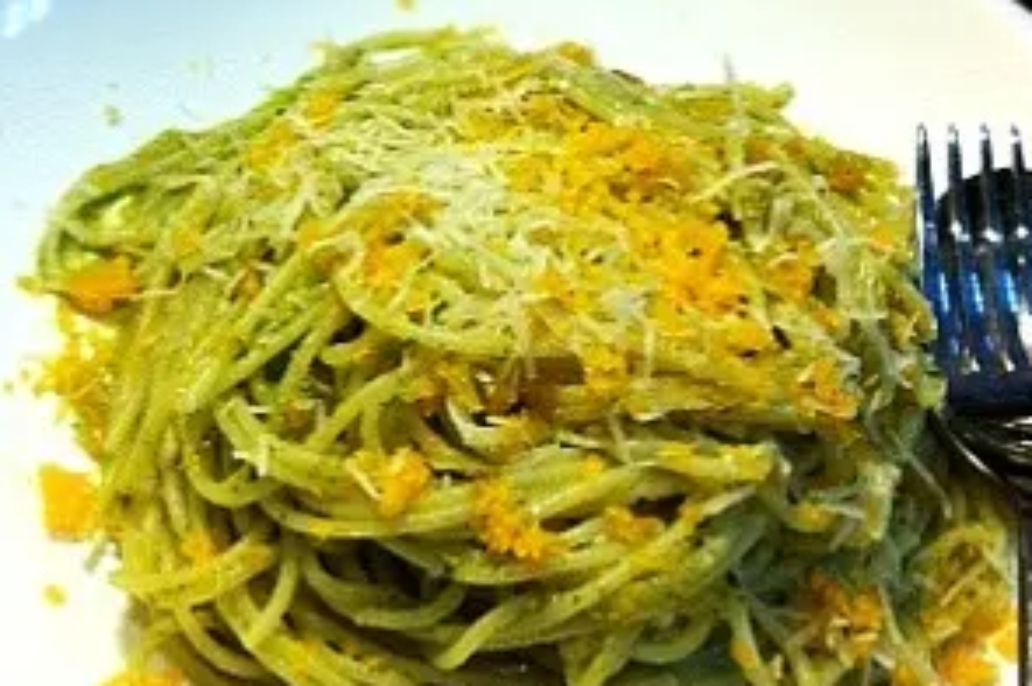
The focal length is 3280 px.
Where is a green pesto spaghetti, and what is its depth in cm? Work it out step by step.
Location: (522, 446)
Opposite edges: (40, 250), (1005, 649)
Size in the image = √((1005 − 40)² + (649 − 250)²) = 1044 px
Actual size ≈ 16.5 cm
Depth = focal length × actual size / size in the image = 3280 × 16.5 / 1044 = 51.8 cm
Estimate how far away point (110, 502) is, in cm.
53.5
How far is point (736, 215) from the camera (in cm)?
53.9
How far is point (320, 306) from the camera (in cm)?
53.4
